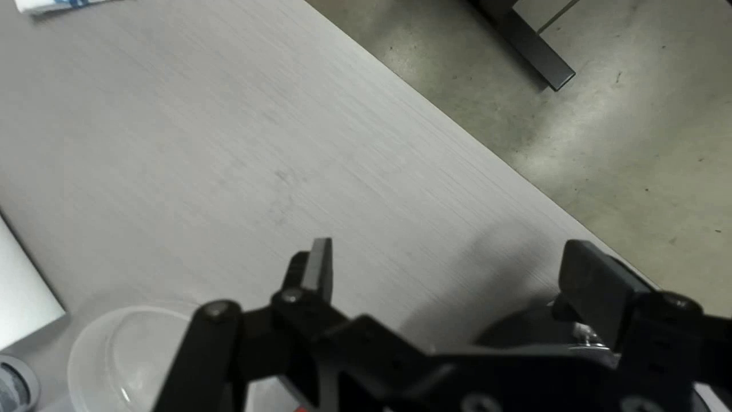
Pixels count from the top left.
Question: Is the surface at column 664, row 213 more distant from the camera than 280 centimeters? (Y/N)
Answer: N.

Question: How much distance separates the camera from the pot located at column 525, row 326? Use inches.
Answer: Around 19.3 inches.

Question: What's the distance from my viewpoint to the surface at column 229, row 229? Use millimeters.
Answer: Around 556 millimeters.

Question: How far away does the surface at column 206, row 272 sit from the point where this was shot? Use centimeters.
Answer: Around 57.2 centimeters.

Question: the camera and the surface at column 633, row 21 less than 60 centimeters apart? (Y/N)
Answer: N.

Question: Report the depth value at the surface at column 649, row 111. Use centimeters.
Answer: Around 134.9 centimeters.

